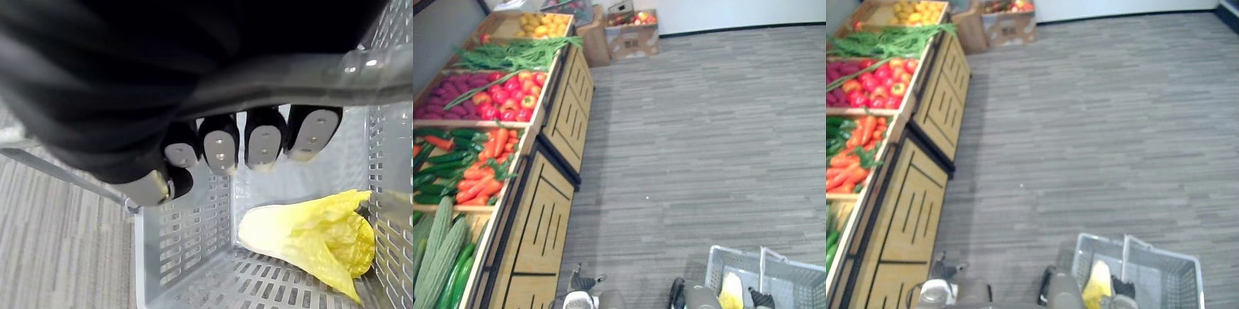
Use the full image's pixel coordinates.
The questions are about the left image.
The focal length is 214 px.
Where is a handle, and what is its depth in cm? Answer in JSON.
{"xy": [398, 61], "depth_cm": 5.0}
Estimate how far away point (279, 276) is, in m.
0.269
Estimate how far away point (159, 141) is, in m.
0.075
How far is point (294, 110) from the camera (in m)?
0.077
